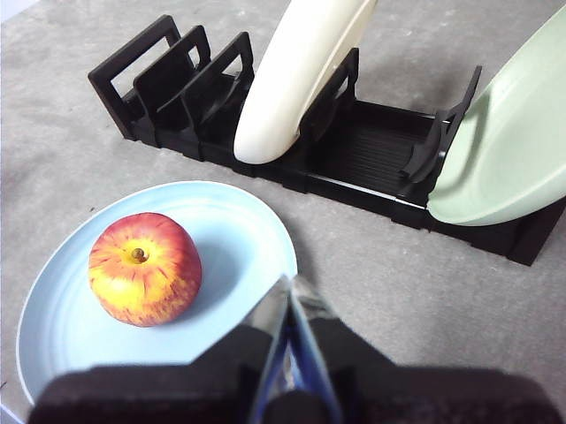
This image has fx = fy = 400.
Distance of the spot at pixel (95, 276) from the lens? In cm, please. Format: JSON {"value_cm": 24.0}
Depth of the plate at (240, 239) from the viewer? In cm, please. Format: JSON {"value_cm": 31.7}
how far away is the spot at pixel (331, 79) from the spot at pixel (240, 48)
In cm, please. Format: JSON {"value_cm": 11.8}
